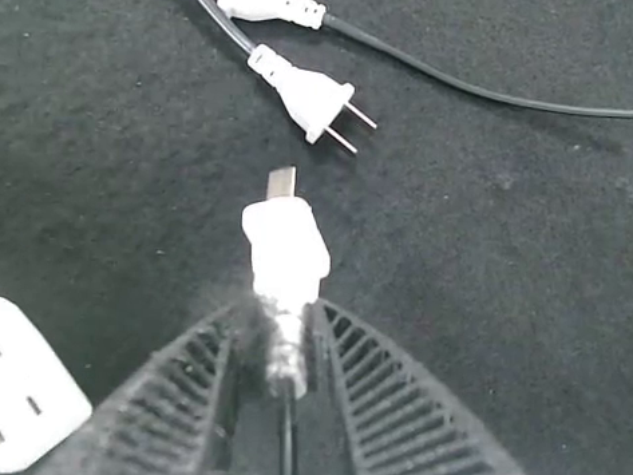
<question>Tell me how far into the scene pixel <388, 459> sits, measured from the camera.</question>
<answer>Approx. 8.9 centimetres</answer>
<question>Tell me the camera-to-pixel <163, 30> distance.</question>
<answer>Approx. 22.7 centimetres</answer>
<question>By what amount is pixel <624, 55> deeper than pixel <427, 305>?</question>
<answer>Approx. 3.3 centimetres</answer>
